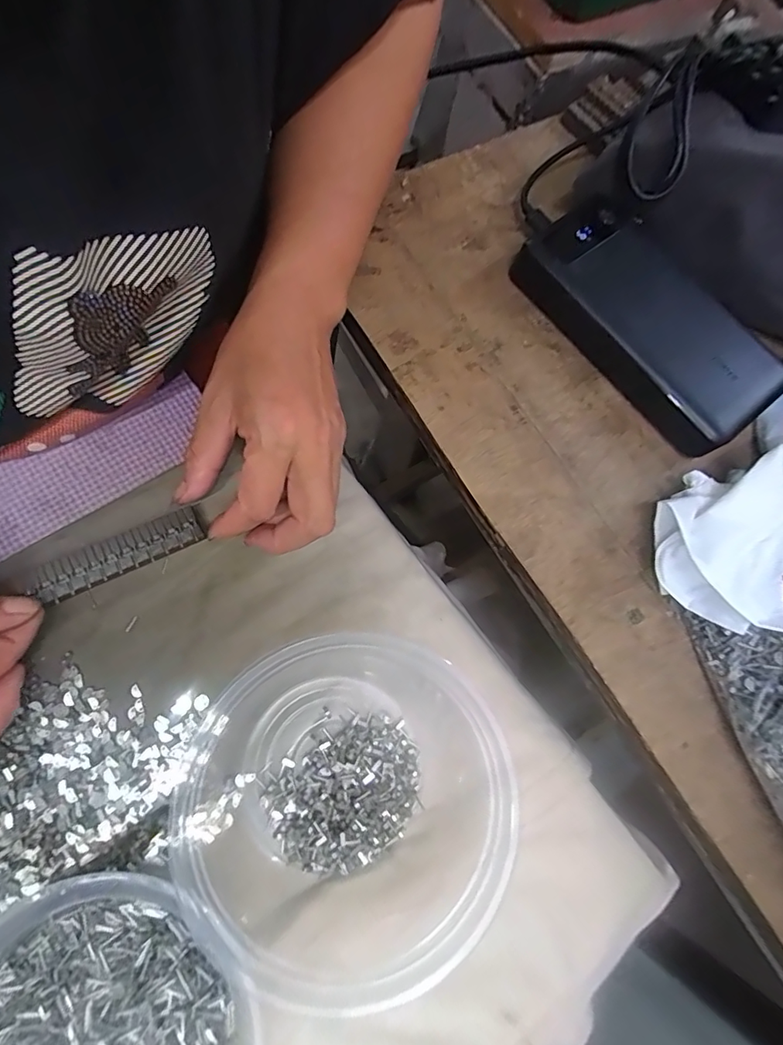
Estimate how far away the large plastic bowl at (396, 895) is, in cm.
22.2
